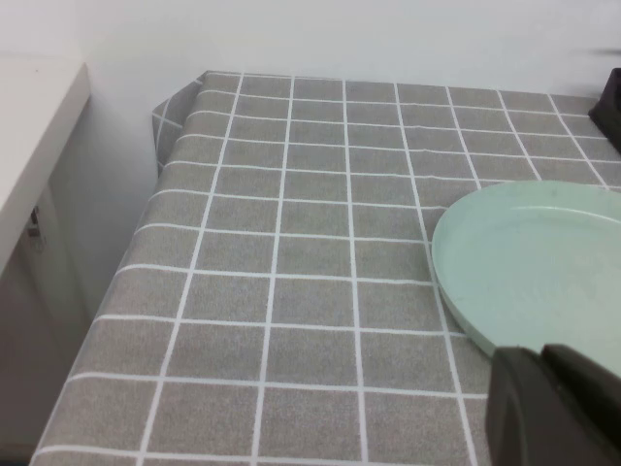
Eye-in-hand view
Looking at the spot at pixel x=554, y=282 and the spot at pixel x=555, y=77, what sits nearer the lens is the spot at pixel x=554, y=282.
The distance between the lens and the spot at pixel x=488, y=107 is 584 millimetres.
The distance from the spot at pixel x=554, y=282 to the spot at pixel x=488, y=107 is 259 millimetres.
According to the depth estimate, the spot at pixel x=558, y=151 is 525 millimetres from the camera.
